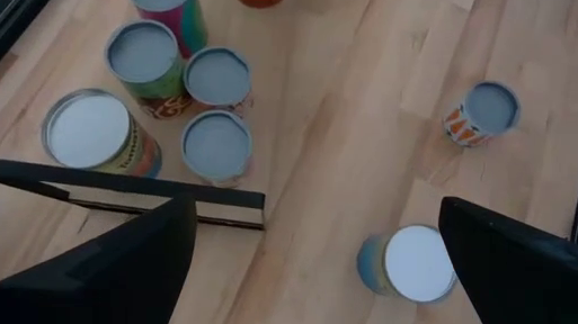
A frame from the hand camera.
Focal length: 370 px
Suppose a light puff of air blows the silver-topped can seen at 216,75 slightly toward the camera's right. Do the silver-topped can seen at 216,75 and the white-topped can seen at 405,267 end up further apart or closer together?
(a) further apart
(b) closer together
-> (b) closer together
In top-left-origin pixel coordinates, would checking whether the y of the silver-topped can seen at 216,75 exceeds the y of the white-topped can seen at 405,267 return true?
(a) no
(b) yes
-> (a) no
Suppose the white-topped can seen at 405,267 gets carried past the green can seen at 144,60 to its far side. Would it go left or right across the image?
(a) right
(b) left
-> (b) left
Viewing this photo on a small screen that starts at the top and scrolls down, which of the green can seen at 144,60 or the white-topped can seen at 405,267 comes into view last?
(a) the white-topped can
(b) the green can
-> (a) the white-topped can
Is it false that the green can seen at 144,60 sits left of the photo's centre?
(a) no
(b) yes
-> (a) no
